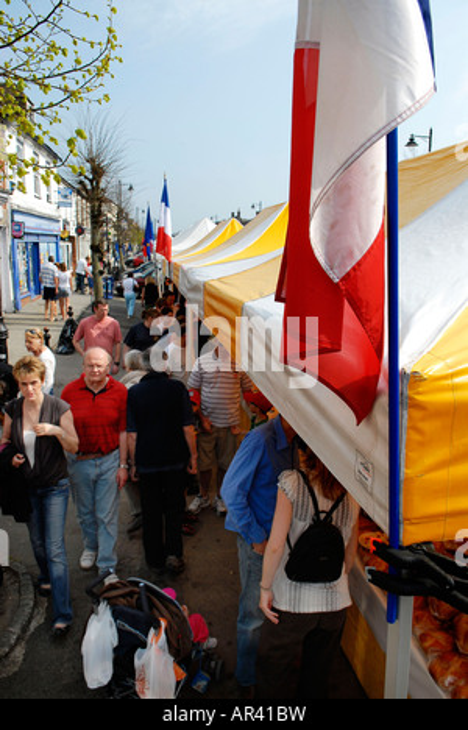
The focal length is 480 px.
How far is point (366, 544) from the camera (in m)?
2.967
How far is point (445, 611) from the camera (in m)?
2.420
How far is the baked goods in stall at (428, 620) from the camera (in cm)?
246.7
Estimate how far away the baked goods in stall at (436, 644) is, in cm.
235.2
